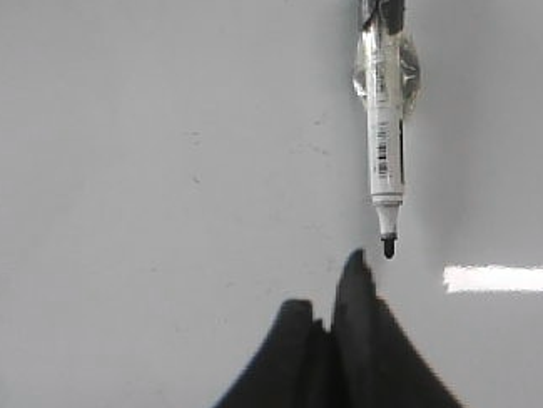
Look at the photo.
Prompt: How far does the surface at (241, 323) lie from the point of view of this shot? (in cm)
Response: The surface at (241, 323) sits about 35.1 centimeters away.

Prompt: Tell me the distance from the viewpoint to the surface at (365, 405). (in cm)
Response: That's 8.8 centimeters.

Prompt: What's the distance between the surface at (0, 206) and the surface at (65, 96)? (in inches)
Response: Close to 2.2 inches.

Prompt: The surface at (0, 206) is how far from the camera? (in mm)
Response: Its depth is about 372 millimeters.

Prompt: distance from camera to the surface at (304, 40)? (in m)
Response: Looks like 0.362 meters.

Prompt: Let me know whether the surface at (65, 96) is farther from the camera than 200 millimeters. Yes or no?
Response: yes

